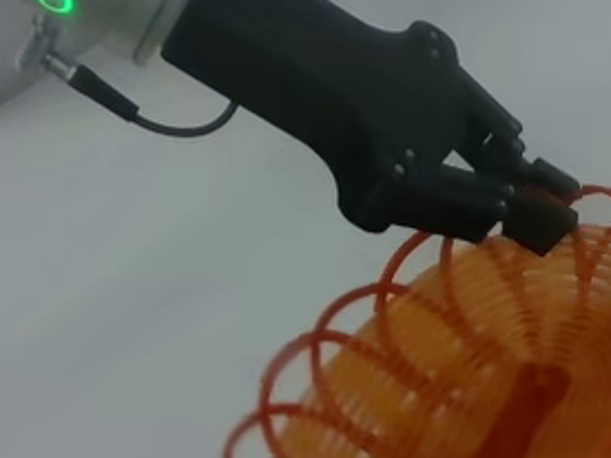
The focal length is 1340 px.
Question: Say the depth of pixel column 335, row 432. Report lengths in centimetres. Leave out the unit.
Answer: 43.5

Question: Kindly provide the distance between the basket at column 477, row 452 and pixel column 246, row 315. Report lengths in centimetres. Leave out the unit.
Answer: 15.8

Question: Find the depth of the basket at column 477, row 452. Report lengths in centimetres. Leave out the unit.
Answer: 41.6

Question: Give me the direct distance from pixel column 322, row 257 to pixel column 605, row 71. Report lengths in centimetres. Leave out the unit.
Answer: 14.8

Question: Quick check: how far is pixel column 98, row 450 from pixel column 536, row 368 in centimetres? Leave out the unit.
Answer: 18.2

